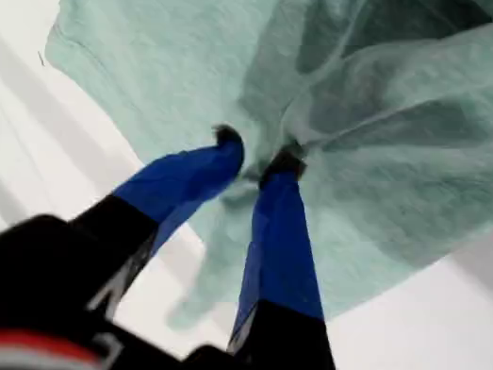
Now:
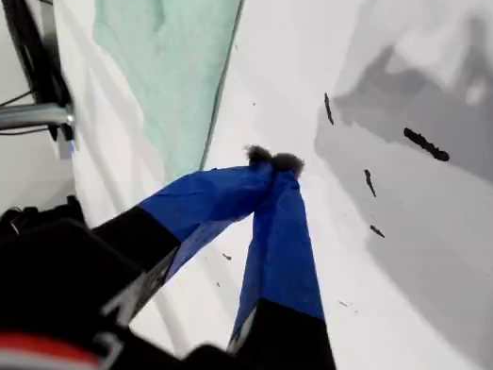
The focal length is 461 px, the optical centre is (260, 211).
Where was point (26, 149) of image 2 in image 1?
out of view
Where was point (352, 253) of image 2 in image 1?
out of view
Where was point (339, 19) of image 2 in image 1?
out of view
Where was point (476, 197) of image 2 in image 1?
out of view
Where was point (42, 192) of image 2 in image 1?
out of view
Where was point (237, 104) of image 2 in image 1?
[466, 286]
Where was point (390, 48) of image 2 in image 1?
out of view
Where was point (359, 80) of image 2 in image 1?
out of view
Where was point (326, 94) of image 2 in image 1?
out of view
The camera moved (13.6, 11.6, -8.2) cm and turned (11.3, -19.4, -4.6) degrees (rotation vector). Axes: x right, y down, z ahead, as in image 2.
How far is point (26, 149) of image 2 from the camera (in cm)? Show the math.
In image 1: out of view, so can't triangulate
Depth ≈ 84.1 cm
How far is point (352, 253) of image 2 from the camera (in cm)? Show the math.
In image 1: out of view, so can't triangulate
Depth ≈ 17.1 cm
